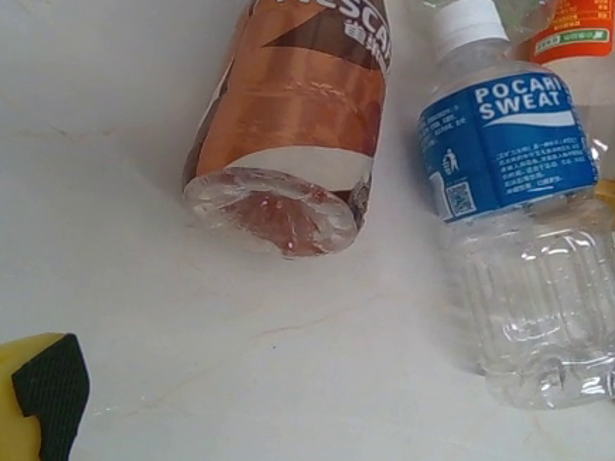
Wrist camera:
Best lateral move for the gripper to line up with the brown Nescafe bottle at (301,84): left.
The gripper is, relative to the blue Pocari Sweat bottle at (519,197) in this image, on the left.
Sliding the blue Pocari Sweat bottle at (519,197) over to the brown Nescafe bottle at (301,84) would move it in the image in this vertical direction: up.
